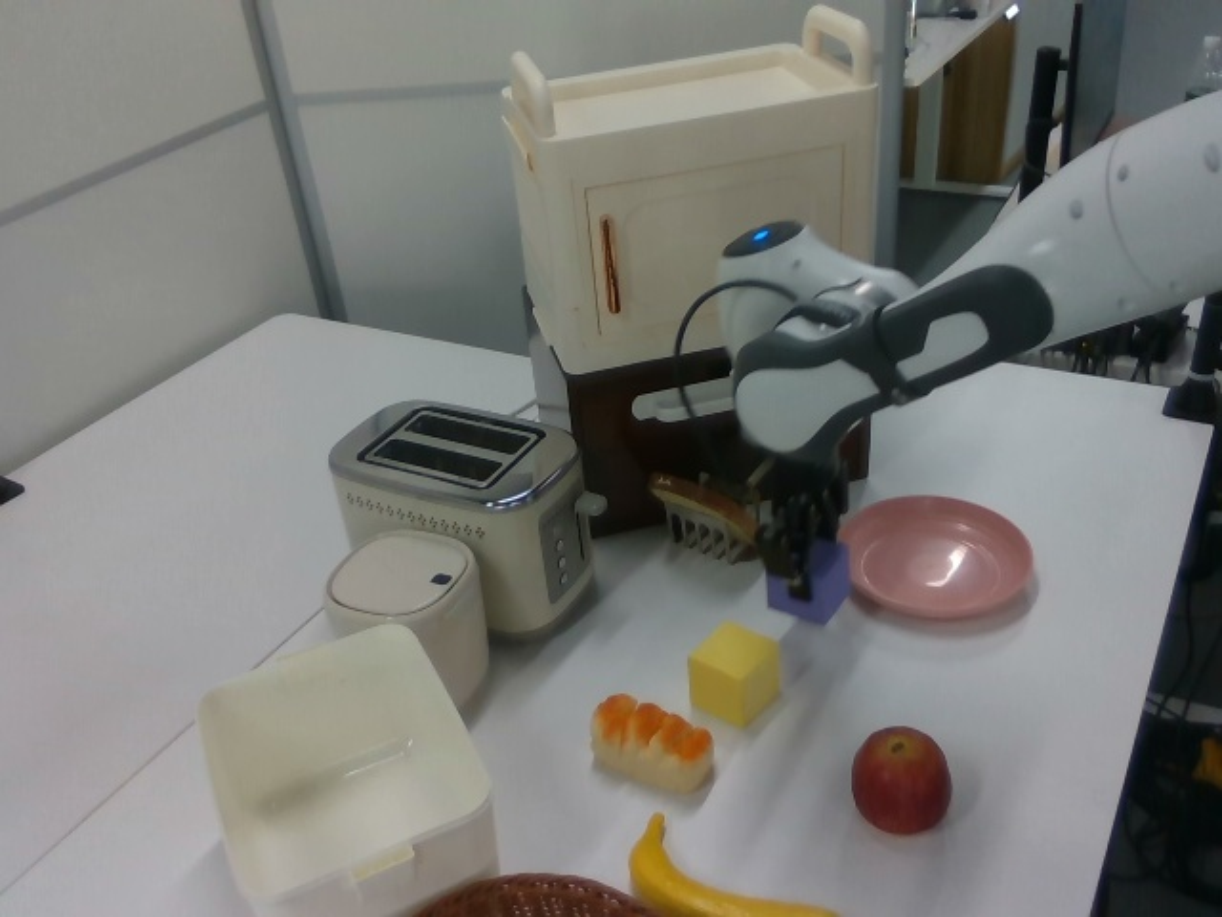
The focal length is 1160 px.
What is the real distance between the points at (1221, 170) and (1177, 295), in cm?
8.3
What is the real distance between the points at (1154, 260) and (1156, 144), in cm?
6.4
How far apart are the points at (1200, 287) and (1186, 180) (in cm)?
6.8
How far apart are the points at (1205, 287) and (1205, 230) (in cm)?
4.6
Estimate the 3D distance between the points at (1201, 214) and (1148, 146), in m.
0.052
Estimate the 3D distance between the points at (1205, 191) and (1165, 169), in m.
0.026
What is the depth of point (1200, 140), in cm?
62.3
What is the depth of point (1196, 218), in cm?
62.9
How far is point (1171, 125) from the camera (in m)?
0.645
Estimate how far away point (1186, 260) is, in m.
0.646
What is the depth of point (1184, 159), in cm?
62.8
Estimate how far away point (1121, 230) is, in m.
0.660
